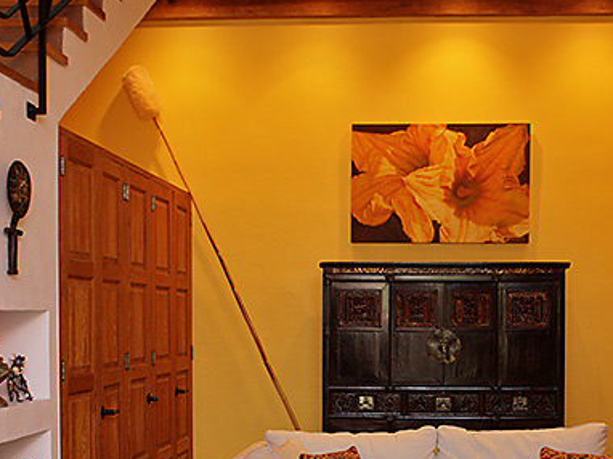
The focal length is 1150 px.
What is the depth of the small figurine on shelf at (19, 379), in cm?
496.9
